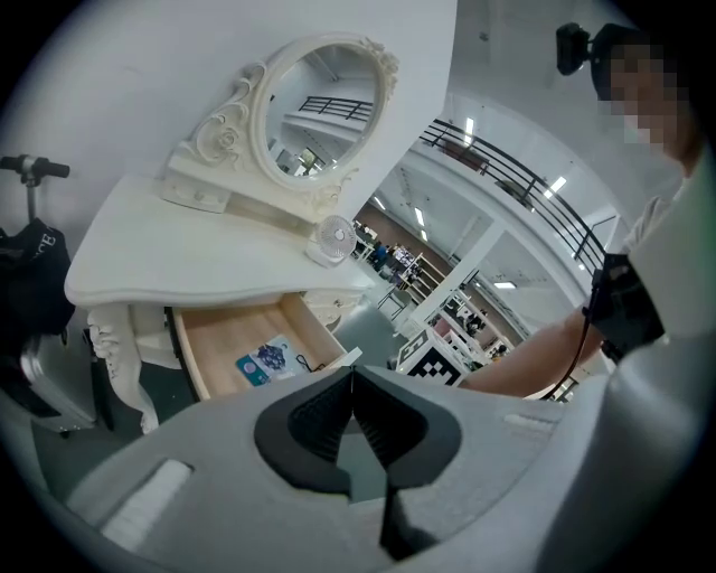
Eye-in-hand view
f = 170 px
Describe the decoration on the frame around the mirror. It has carved scrolls and floral shapes.
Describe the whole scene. An ornate white vanity table with an oval mirror stands against a white wall, with its drawer pulled open and a small fan on top. A dark gripper is in the foreground, and a person wearing head-mounted gear is on the right. Behind them is a large indoor space with a railed upper level, strip lights and shelving.
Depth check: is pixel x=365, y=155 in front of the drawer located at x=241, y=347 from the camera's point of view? No.
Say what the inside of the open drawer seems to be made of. It seems to be made of light-coloured wood.
